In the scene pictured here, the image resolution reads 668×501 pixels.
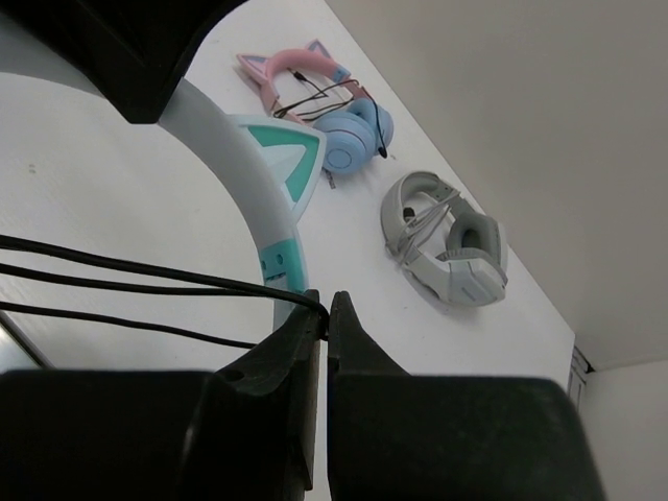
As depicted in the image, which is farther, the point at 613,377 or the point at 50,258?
the point at 613,377

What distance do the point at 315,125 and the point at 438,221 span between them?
268mm

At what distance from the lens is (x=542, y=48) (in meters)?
0.62

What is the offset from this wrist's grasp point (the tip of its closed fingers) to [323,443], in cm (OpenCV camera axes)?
(0.3, 0.7, -9.5)

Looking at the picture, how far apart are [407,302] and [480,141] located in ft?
1.19

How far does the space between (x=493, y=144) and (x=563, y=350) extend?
41.5cm

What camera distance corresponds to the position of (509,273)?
2.533 ft

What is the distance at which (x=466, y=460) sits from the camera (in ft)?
0.10

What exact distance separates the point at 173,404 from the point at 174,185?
0.43m

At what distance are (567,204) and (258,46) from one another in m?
0.58

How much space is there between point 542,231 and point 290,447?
0.81 meters

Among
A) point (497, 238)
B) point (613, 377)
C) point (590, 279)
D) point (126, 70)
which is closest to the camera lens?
point (126, 70)

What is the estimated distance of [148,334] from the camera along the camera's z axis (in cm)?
35.1

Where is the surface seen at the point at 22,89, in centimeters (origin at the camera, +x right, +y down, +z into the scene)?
(-29.1, -14.4, 36.7)

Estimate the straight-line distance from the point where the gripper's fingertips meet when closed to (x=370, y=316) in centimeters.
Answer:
37.3

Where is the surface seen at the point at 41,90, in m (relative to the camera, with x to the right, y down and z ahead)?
(-0.281, -0.146, 0.377)

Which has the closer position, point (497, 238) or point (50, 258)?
point (50, 258)

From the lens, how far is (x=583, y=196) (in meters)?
0.70

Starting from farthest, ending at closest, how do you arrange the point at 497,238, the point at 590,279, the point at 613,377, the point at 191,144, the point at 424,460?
the point at 613,377 → the point at 590,279 → the point at 497,238 → the point at 191,144 → the point at 424,460

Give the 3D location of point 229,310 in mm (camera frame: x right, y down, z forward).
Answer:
(-112, 62, 403)

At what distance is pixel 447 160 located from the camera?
79.7 centimetres

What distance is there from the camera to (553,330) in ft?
2.60

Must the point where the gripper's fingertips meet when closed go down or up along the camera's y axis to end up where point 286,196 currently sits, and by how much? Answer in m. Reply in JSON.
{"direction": "up", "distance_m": 0.041}

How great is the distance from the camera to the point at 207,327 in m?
0.38

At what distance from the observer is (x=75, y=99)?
39.3 cm

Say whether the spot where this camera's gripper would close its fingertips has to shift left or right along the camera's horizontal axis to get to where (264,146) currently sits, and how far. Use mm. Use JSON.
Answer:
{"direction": "left", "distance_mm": 28}

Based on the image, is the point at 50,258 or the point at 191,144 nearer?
the point at 191,144
